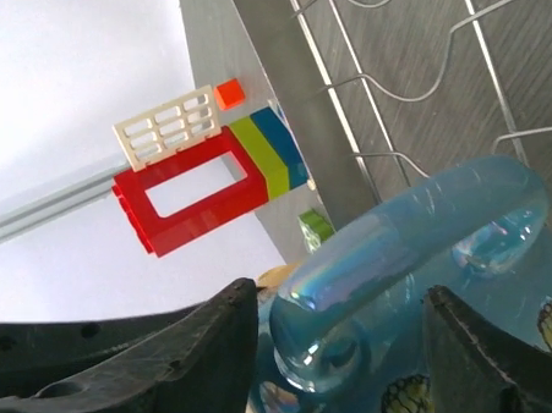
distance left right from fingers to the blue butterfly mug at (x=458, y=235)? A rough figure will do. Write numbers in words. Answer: Right: three centimetres
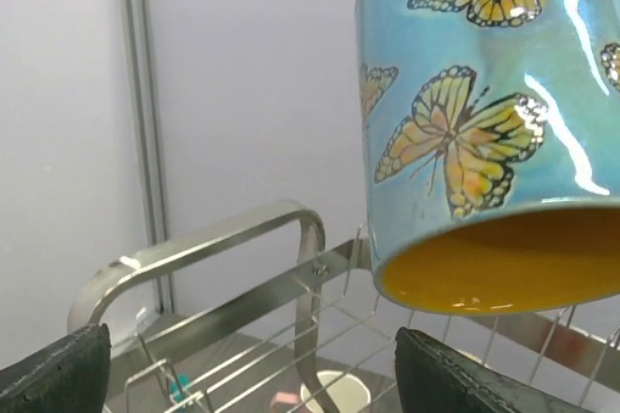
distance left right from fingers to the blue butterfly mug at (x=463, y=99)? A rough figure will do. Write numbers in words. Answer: Right: five centimetres
